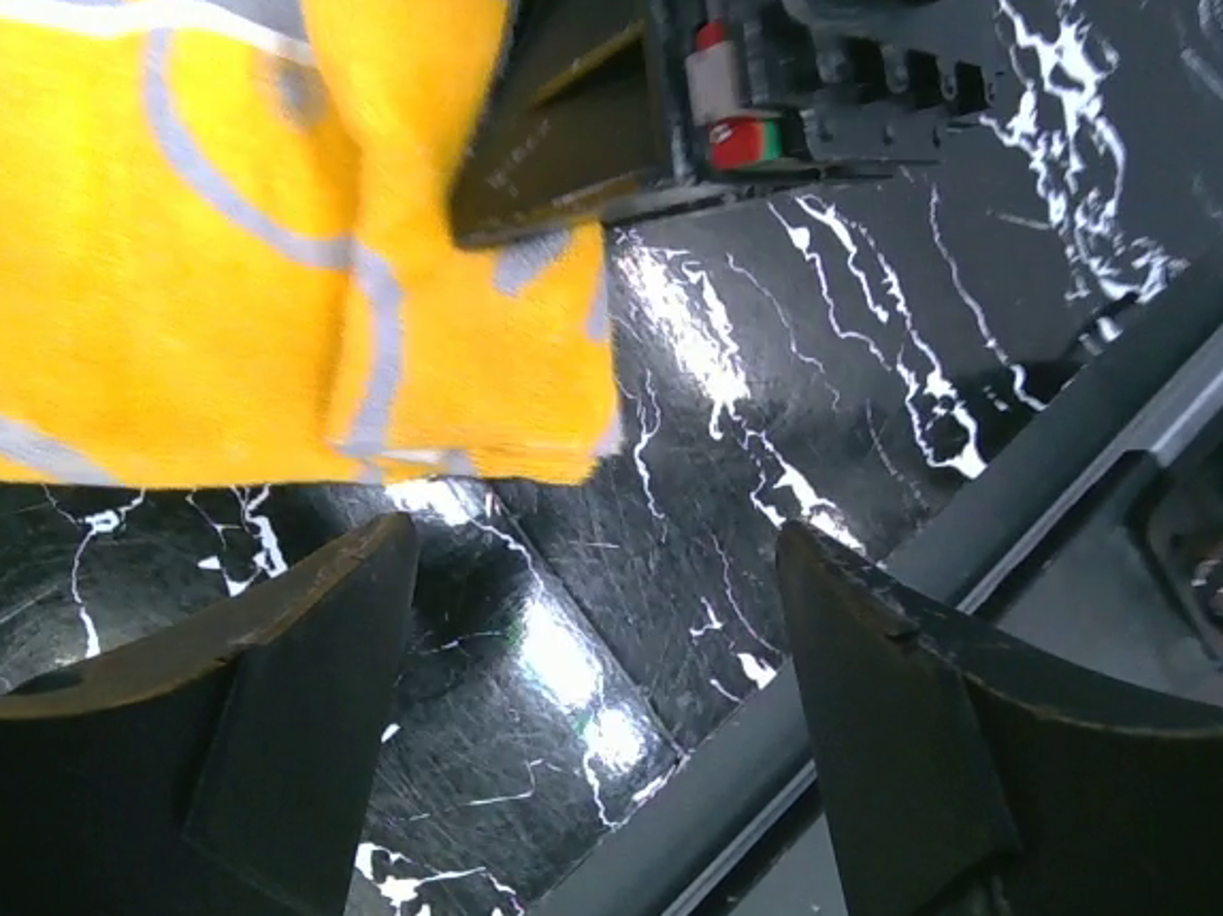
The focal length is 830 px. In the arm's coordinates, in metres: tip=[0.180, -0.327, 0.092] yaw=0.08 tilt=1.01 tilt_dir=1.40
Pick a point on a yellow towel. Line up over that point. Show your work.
Yellow towel: at (199, 282)
Going straight down, the gripper lands at: (487, 538)
Gap right in the picture ≈ -0.073 m
Gap up in the picture ≈ 0.060 m
Picture right, in the arm's axes = (cos(yaw), sin(yaw)) = (cos(0.08), sin(0.08)) = (0.997, 0.080)
Picture up, in the arm's axes = (-sin(yaw), cos(yaw)) = (-0.080, 0.997)
Move = gap right × picture right + gap up × picture up = -0.073 × (0.997, 0.080) + 0.060 × (-0.080, 0.997) = (-0.078, 0.054) m
Target = tip + move = (0.180, -0.327) + (-0.078, 0.054) = (0.102, -0.273) m
Length of the move = √((-0.078)² + 0.054²) = 0.095 m
Lined up to begin with (within 0.02 m)? 0.095 ≥ 0.02, so no
